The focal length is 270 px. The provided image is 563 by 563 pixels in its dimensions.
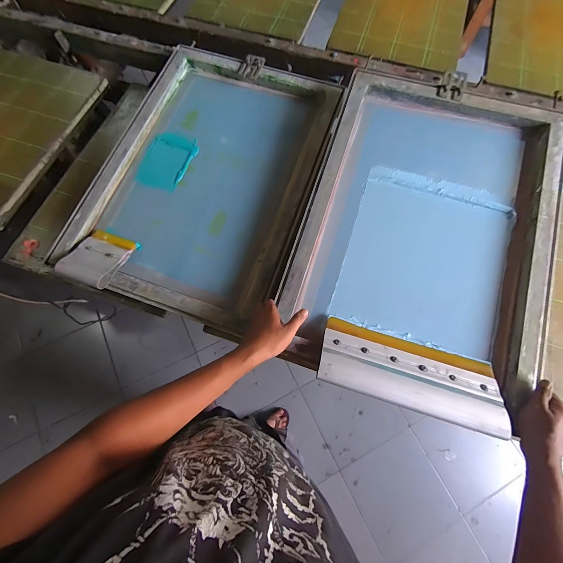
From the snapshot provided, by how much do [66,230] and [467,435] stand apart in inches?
67.35

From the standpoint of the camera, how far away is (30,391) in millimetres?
1510

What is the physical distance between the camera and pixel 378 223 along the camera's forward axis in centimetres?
57.0

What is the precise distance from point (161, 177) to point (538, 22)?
4.145ft

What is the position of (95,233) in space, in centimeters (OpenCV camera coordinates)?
(-41.4, -10.7, 60.8)

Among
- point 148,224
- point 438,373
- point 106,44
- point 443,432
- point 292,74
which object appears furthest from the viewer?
point 443,432

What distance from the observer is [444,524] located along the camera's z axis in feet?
3.920

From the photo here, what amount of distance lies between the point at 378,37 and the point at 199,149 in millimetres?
689

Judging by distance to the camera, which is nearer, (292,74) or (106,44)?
(292,74)

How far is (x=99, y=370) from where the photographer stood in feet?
5.377

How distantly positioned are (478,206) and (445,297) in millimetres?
208

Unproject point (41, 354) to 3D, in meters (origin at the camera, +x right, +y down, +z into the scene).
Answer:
(-1.306, 0.394, 1.480)

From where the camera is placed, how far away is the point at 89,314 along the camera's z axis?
141.8 cm

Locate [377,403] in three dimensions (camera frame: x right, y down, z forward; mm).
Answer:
(472, 602, 1346)

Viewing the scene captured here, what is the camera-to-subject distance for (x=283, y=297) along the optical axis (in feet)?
1.698

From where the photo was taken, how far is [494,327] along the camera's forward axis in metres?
0.512

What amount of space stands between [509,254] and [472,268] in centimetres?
9.3

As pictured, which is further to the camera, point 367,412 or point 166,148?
point 367,412

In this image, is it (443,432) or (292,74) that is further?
(443,432)

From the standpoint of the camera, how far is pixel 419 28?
0.853 metres

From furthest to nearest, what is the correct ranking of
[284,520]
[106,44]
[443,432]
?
1. [443,432]
2. [106,44]
3. [284,520]

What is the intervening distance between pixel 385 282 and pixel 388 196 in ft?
0.609

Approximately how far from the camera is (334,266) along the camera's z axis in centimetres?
55.5
